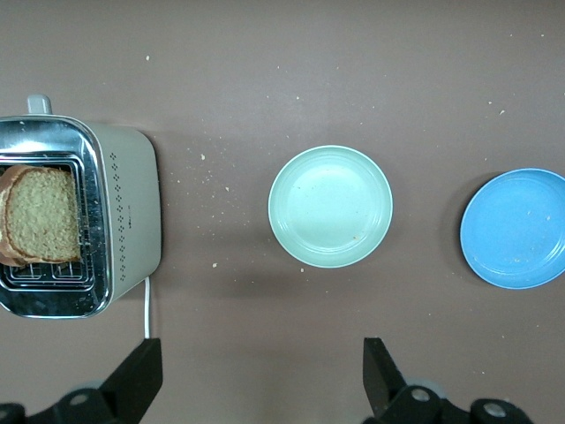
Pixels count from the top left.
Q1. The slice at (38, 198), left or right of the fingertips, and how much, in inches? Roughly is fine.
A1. Left by 10in.

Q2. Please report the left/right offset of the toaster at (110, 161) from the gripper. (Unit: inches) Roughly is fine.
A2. Left by 8in.

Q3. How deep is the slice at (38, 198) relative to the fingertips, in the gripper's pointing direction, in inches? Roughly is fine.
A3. About 8in.

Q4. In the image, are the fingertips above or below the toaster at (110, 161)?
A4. Below.

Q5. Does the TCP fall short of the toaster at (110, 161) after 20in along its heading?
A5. No.

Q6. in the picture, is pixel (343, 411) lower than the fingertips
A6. Yes.

